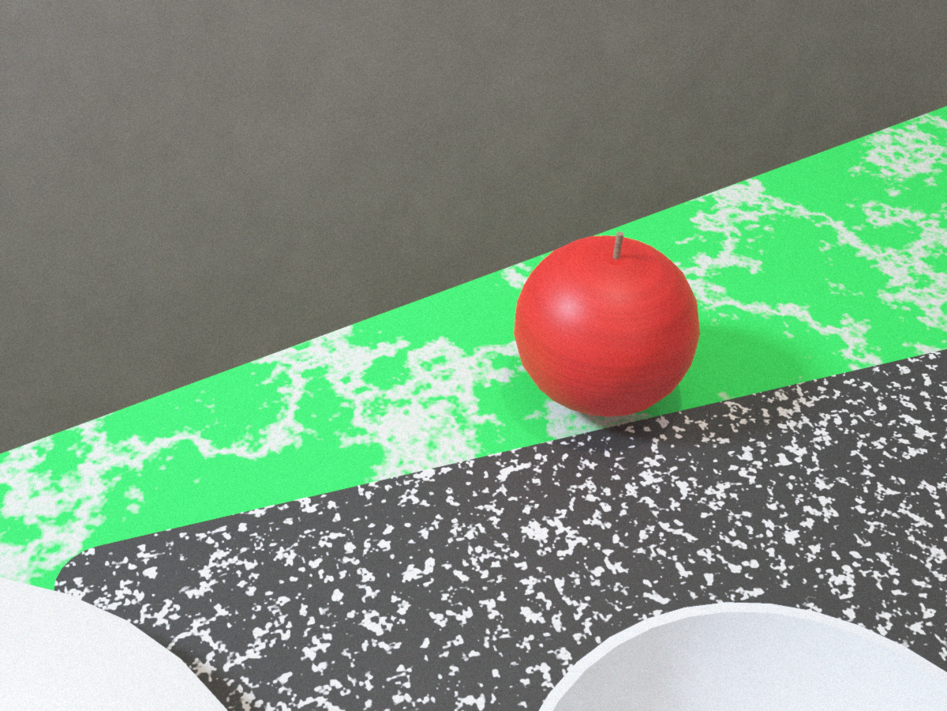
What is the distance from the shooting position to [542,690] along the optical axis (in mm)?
299

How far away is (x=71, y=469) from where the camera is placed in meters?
0.360

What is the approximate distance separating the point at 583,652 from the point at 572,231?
2.428 ft

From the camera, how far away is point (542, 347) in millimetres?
356

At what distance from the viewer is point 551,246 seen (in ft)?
3.313

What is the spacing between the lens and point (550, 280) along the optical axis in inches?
14.07

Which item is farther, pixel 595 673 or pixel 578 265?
pixel 578 265

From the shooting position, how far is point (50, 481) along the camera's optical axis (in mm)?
356

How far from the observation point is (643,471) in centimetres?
36.6

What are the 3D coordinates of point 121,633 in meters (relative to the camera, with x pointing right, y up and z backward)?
(-0.101, -0.079, -0.289)

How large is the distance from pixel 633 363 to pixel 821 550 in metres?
0.089

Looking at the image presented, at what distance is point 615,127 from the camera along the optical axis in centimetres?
96.0

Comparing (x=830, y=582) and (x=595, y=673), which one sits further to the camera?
(x=830, y=582)

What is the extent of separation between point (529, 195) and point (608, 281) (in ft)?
2.014

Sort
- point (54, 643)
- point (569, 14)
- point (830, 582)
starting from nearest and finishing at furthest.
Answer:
point (54, 643) → point (830, 582) → point (569, 14)

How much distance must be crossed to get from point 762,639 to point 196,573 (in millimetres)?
177

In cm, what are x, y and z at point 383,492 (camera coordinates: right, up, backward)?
(-3.2, -4.8, -35.4)

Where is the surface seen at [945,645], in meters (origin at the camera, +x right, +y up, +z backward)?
(0.148, -0.091, -0.315)

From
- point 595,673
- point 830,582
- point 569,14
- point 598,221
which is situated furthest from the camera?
point 598,221

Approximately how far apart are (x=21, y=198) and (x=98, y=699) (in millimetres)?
491

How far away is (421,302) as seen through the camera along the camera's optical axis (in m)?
0.437

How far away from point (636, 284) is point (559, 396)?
0.049 meters
